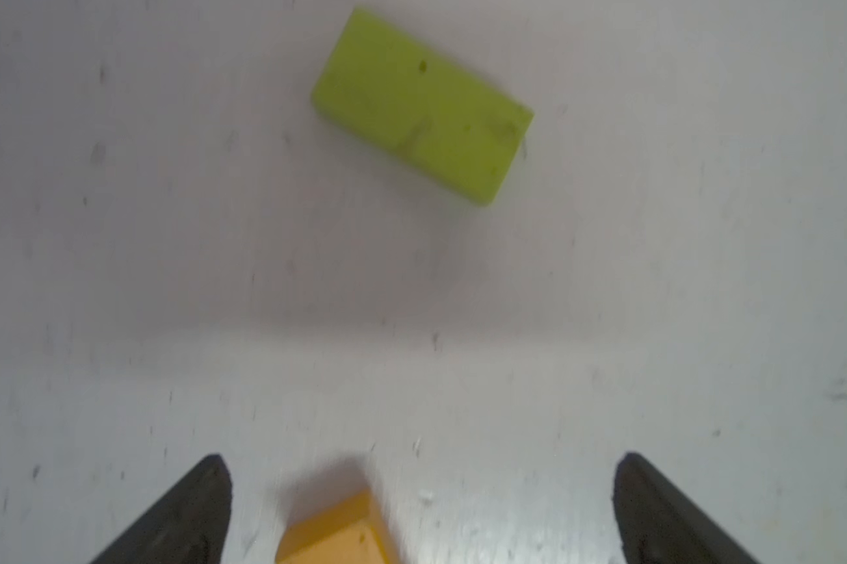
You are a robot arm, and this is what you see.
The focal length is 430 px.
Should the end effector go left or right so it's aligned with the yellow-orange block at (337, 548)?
Left
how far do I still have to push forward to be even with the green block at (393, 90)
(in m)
Around 0.066 m
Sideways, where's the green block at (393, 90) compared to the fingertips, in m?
Left by 0.002 m
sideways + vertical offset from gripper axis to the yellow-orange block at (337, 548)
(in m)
Left by 0.019 m; down by 0.048 m
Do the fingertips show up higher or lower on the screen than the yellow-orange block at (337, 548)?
Higher
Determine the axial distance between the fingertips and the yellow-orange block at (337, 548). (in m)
Around 0.010 m
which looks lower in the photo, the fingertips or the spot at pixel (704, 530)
The spot at pixel (704, 530)
